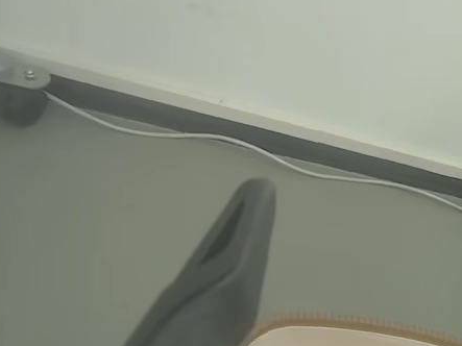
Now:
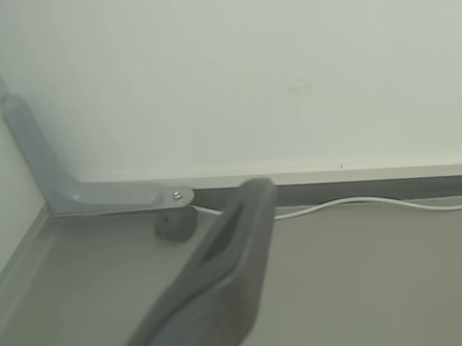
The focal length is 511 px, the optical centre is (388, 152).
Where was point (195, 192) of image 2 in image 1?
[52, 77]
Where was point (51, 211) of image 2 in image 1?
out of view
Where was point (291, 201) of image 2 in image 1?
[159, 121]
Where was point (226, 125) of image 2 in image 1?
[111, 19]
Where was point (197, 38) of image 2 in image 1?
out of view
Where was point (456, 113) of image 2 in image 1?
[351, 87]
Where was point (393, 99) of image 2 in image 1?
[296, 53]
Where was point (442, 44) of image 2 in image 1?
[360, 17]
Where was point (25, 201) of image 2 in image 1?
out of view
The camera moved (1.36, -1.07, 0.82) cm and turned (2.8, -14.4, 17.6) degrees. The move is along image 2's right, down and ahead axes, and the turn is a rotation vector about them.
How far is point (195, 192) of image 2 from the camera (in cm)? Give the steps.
Match in image 1: (52, 77)
Lens distortion: too large to triangulate
Depth by eye ≈ 79.9 cm
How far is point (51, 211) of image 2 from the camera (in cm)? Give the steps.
Match in image 1: out of view, so can't triangulate
Depth by eye ≈ 75.2 cm
